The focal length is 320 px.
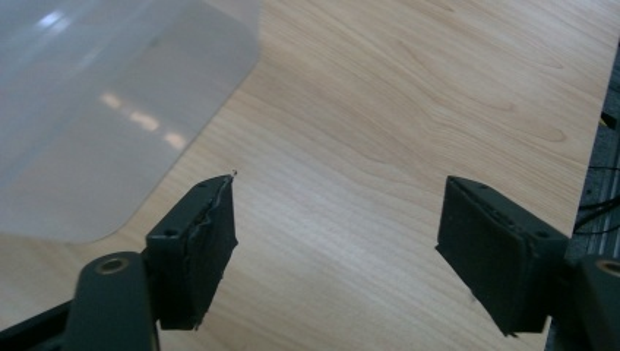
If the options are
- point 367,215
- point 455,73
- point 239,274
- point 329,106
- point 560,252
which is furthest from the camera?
point 455,73

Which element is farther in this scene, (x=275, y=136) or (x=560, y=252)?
(x=275, y=136)

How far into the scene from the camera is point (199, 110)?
201mm

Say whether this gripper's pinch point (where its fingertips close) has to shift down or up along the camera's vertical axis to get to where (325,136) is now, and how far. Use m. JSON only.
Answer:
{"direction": "up", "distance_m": 0.034}

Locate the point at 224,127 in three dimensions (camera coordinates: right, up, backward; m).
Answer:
(-0.053, 0.030, -0.199)

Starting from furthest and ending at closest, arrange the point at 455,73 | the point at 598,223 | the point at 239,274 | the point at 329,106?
the point at 598,223 → the point at 455,73 → the point at 329,106 → the point at 239,274

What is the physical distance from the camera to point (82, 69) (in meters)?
0.199

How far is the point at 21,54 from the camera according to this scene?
0.197 metres

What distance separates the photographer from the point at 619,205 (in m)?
1.046

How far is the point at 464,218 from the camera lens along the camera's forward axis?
0.088m

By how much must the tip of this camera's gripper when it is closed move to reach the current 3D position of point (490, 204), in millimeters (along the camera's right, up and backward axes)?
(37, 1, 32)

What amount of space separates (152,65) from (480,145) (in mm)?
228

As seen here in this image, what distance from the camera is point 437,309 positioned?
0.182 meters

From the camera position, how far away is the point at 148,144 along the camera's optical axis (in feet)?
0.623

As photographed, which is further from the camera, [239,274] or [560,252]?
[239,274]

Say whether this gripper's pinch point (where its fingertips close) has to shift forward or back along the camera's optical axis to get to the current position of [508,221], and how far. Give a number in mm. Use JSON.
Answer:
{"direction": "back", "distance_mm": 39}

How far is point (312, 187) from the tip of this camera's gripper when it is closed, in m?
0.082

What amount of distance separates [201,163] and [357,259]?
109mm

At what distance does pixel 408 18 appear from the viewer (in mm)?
249

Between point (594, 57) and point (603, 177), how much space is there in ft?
3.674

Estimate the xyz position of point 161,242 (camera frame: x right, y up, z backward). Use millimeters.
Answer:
(-31, -14, -66)

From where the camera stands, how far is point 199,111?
0.201 meters

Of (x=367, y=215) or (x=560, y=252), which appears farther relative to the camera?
(x=367, y=215)

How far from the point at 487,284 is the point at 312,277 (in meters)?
0.111

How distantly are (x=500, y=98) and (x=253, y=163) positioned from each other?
190 millimetres

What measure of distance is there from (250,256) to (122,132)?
0.108m

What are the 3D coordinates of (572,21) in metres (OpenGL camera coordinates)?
(0.229, 0.134, -0.273)
